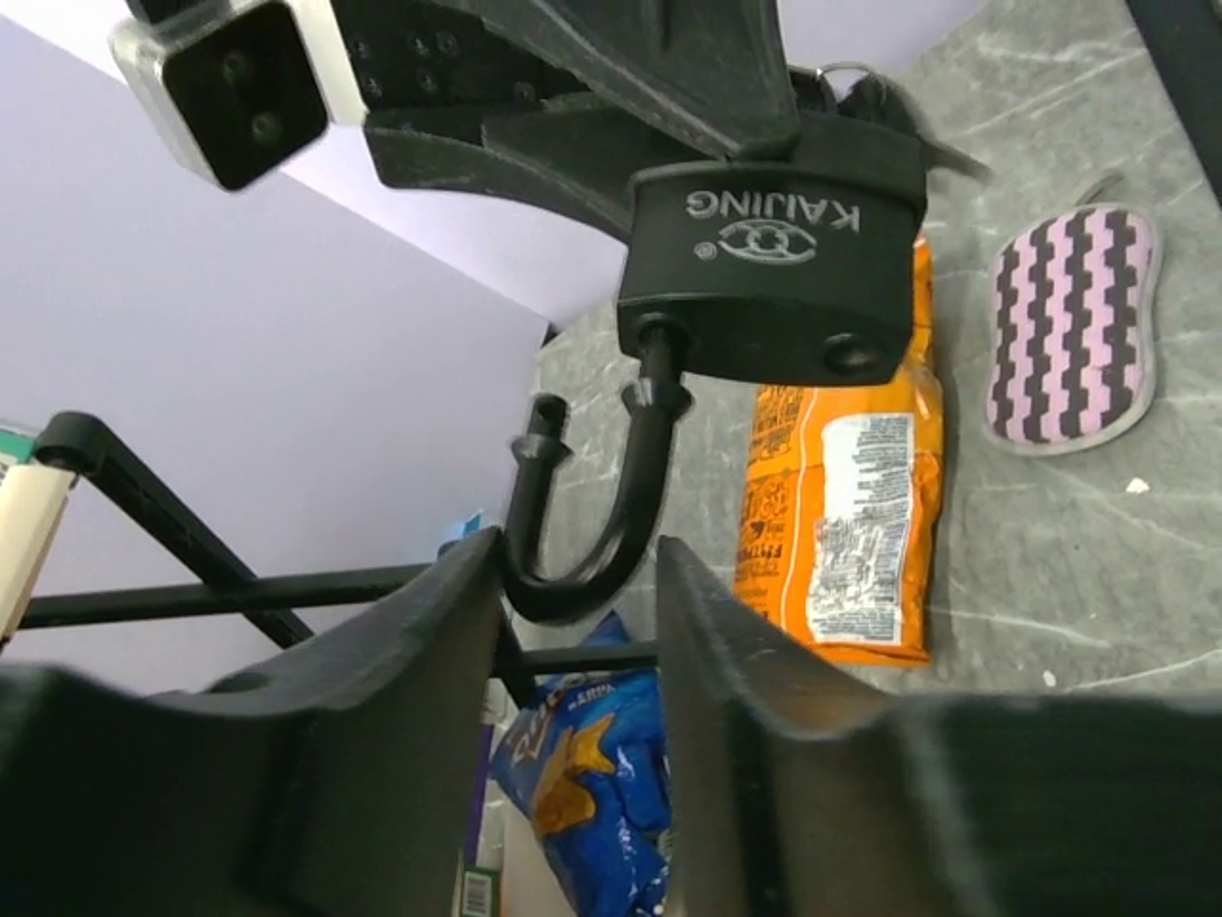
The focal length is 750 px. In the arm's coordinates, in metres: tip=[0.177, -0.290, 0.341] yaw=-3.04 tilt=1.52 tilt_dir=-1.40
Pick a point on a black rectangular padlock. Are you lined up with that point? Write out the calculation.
Black rectangular padlock: at (778, 262)
Going straight down, the gripper lands at: (1205, 786)
Error right in the picture: about 0.058 m (as if seen from straight overhead; perspective puts the point's pixel left of the landing spot)
Error up in the picture: about 0.032 m
Picture right, in the arm's axes = (cos(yaw), sin(yaw)) = (cos(-3.04), sin(-3.04)) = (-0.995, -0.101)
Picture up, in the arm's axes = (-sin(yaw), cos(yaw)) = (0.101, -0.995)
Move = error right * picture right + error up * picture up = 0.058 * (-0.995, -0.101) + 0.032 * (0.101, -0.995) = (-0.054, -0.038) m
New position = tip + move = (0.177, -0.290) + (-0.054, -0.038) = (0.123, -0.328) m
Length of the move = sqrt((-0.054)^2 + (-0.038)^2) = 0.066 m
Lined up (within 0.02 m)? 0.066 >= 0.02, so no
